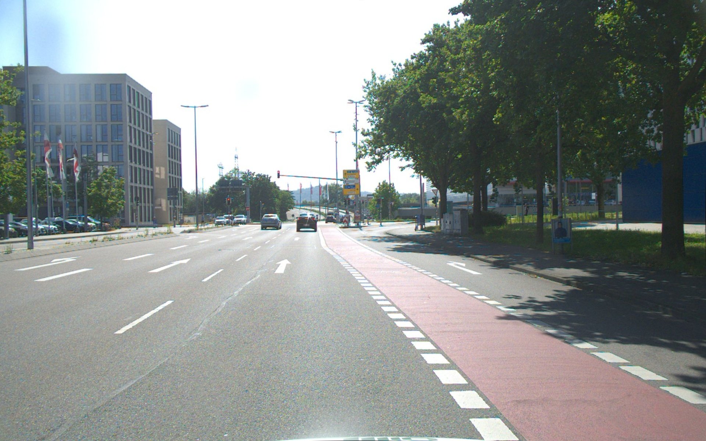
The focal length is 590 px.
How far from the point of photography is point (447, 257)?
2234cm

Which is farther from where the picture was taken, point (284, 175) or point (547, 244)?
point (284, 175)

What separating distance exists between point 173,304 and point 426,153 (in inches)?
1230

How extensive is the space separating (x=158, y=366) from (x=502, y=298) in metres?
7.05

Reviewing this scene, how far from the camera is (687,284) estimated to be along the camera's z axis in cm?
1238

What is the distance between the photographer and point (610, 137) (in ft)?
55.1

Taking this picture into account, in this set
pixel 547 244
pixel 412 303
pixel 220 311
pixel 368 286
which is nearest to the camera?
pixel 220 311

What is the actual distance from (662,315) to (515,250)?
47.7 ft

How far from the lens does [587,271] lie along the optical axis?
1554 cm

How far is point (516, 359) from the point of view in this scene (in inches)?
251

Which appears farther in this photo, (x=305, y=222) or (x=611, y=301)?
(x=305, y=222)

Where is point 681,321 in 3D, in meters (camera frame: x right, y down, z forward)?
(4.86, 1.50, 8.94)

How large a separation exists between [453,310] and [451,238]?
25169 mm

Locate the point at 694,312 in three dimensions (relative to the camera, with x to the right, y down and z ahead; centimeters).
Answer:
(519, 141, 919)

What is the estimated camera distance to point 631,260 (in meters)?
17.4

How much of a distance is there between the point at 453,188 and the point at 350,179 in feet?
58.5

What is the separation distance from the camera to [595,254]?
19.6 metres

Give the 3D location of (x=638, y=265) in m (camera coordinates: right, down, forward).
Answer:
(7.67, 1.28, 16.24)

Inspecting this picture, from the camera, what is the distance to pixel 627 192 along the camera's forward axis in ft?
149

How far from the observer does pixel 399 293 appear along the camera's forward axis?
11933mm

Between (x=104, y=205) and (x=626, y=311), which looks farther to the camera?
(x=104, y=205)

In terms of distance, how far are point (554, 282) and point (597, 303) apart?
3548mm

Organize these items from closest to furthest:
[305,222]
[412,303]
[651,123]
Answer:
[412,303] → [651,123] → [305,222]
